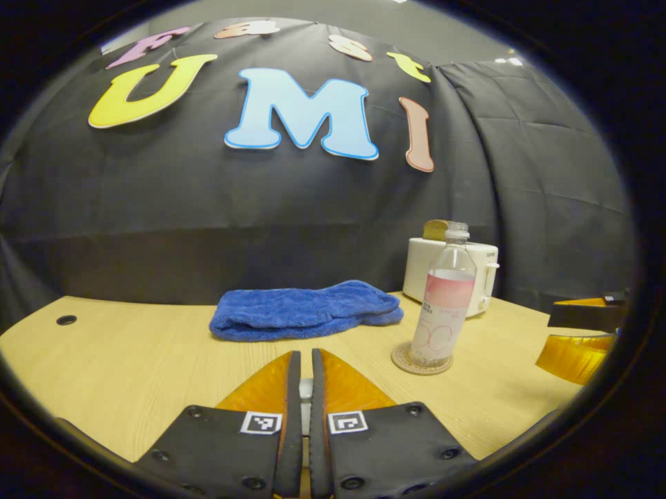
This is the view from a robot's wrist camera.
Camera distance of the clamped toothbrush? No clamped toothbrush visible.
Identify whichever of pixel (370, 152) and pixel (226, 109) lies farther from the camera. Pixel (370, 152).
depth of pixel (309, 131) 462 millimeters.
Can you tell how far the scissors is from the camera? Not visible.
